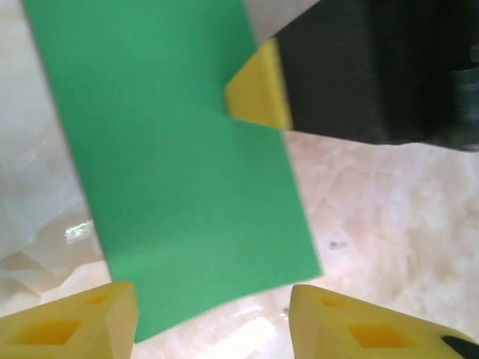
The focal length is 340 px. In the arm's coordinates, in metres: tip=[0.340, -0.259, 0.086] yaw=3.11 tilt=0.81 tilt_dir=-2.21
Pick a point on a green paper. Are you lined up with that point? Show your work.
Green paper: pixel (190, 187)
Where the gripper would land, going straight down: (131, 274)
Gap right in the image ≈ 0.029 m
Gap up in the image ≈ 0.042 m
Image right, in the arm's axes = (cos(yaw), sin(yaw)) = (cos(3.11), sin(3.11)) = (-1.000, 0.032)
Image up, in the arm's axes = (-sin(yaw), cos(yaw)) = (-0.032, -1.000)
Move = gap right × image right + gap up × image up = 0.029 × (-1.000, 0.032) + 0.042 × (-0.032, -1.000) = (-0.030, -0.041) m
Target = tip + move = (0.340, -0.259) + (-0.030, -0.041) = (0.310, -0.300) m
Length of the move = √((-0.030)² + (-0.041)²) = 0.051 m
Lined up (within 0.02 m)? 0.051 ≥ 0.02, so no
